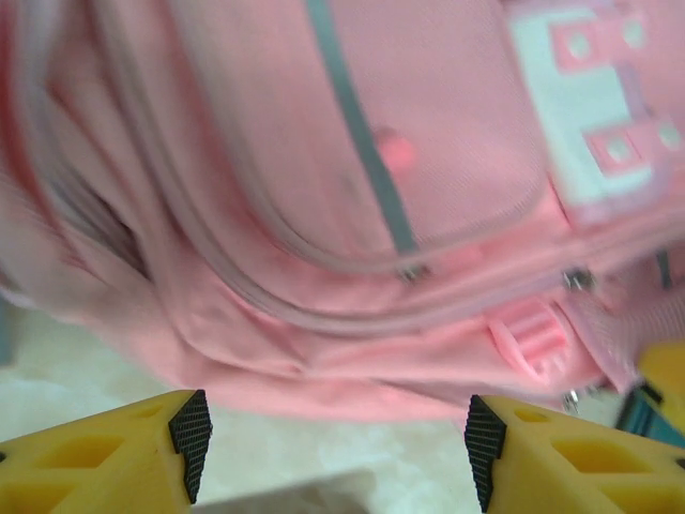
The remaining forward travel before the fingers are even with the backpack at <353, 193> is 79 mm.
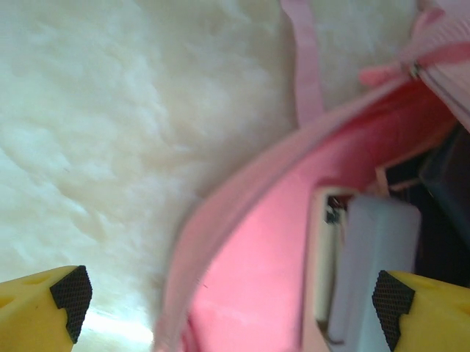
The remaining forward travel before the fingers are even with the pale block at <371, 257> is 57 mm.
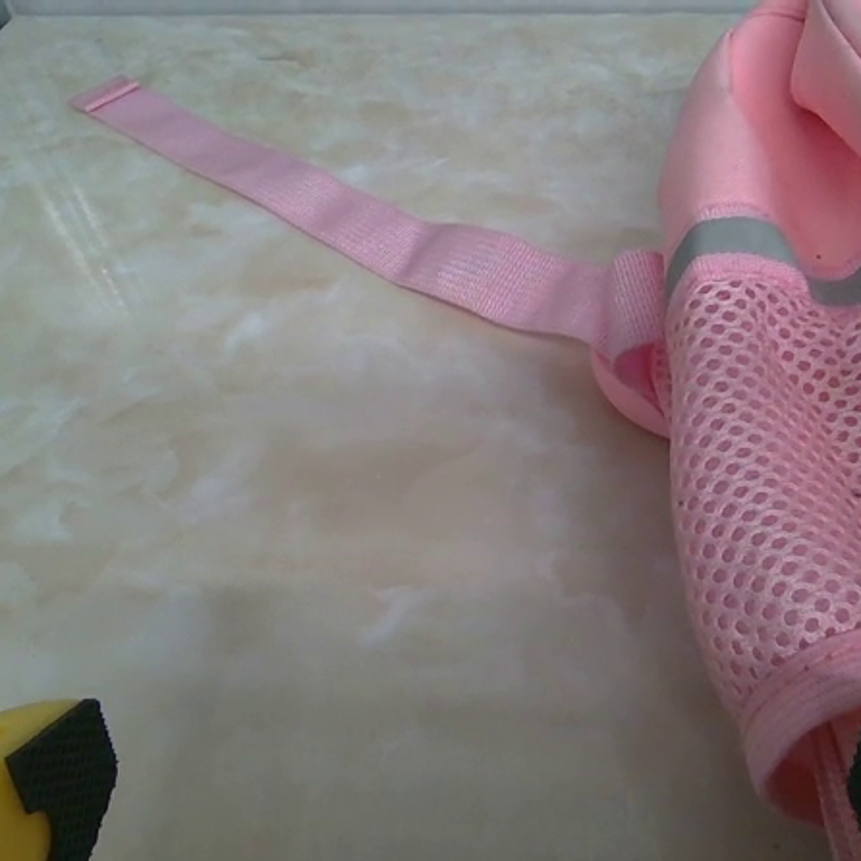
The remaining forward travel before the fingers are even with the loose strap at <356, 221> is 198 mm.
